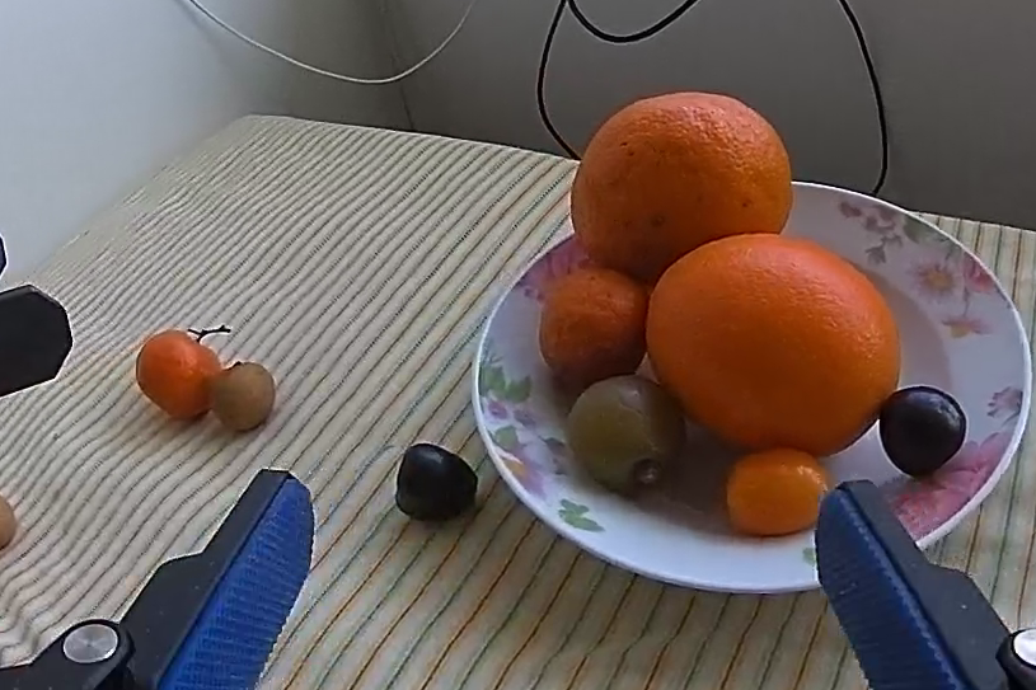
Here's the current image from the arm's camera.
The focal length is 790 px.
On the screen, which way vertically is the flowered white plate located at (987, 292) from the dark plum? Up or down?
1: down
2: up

2

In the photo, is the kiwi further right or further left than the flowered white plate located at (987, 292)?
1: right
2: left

2

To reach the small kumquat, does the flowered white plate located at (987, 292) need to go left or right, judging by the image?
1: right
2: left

2

